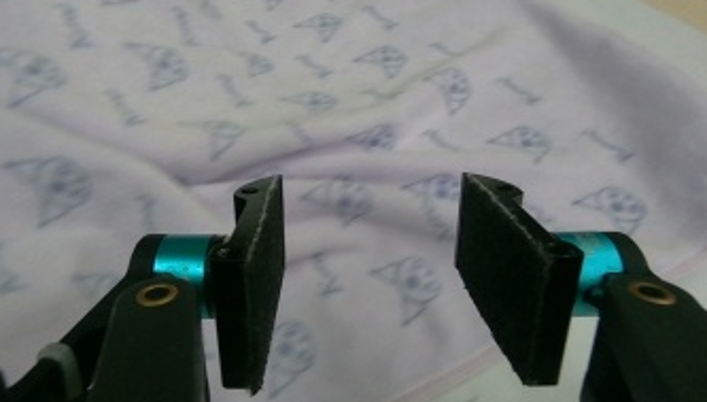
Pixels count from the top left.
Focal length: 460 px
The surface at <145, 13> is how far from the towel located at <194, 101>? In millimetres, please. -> 101 mm.
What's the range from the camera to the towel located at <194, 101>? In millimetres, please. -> 258 mm.
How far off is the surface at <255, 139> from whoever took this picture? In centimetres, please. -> 24.2 cm.
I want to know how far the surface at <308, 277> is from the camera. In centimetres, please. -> 20.0 cm.
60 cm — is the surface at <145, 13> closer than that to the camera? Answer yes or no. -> Yes.
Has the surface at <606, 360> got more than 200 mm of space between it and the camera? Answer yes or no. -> No.
